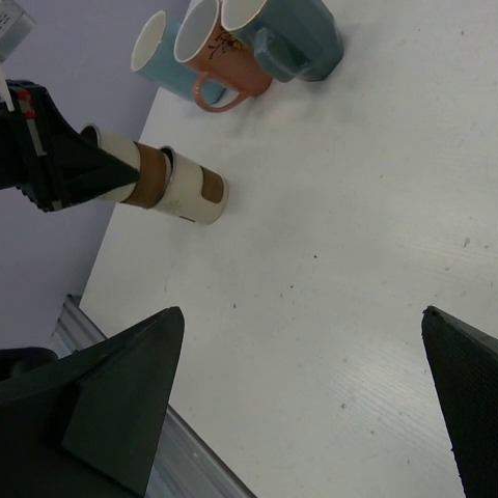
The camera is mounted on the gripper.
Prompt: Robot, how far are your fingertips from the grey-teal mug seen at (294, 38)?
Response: 32.2 cm

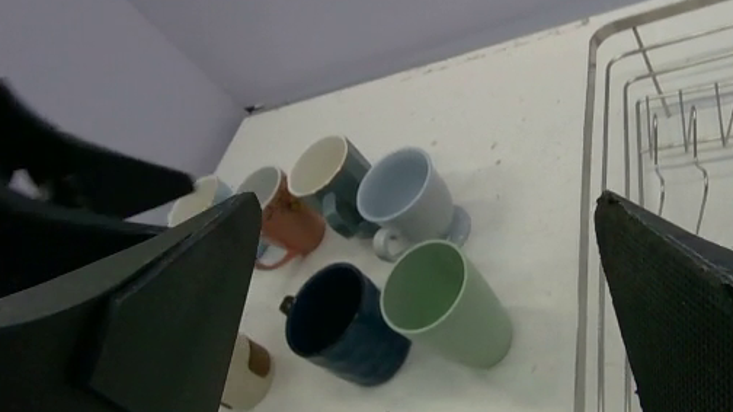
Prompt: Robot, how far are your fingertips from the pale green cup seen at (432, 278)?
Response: 35.2 cm

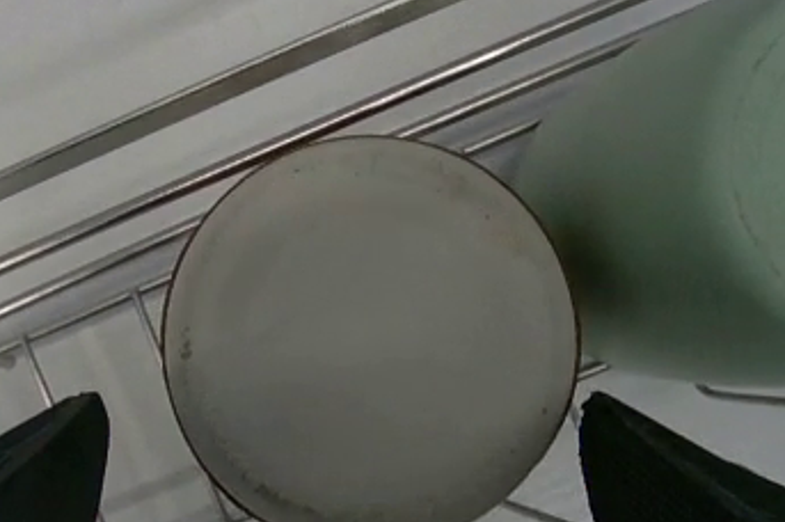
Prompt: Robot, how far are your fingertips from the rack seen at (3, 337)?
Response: 14.0 cm

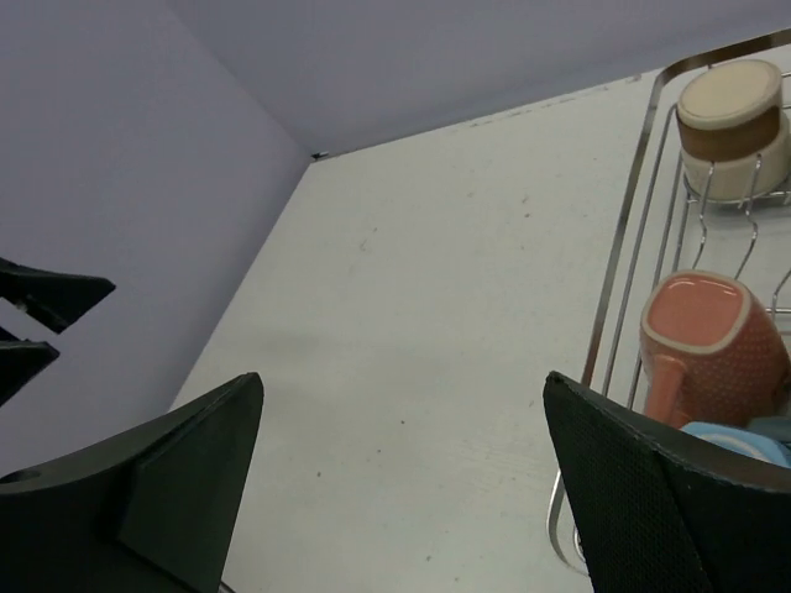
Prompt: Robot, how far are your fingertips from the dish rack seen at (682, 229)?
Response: 38.8 cm

